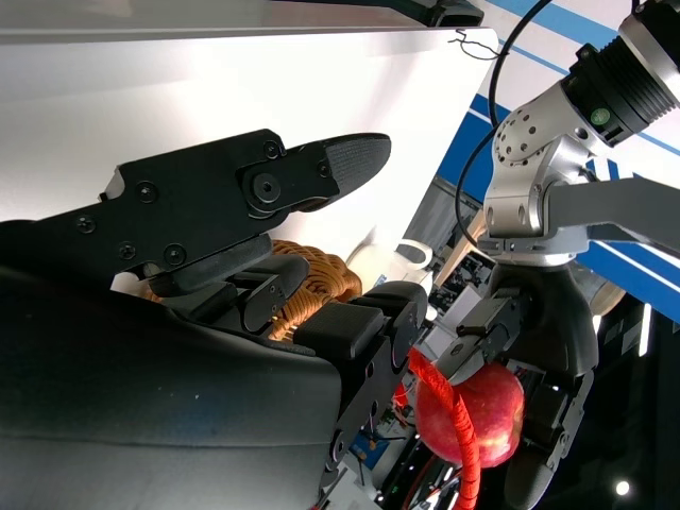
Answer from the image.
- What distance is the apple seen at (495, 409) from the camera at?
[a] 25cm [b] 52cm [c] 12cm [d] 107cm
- a
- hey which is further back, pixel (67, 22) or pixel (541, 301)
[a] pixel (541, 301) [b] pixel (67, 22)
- a
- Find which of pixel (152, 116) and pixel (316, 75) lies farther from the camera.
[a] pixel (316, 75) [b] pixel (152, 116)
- a
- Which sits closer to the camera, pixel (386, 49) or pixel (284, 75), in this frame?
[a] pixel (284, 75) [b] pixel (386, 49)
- a
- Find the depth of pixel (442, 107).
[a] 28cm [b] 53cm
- b
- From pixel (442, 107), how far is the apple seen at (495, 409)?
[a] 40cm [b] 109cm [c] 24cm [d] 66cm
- a
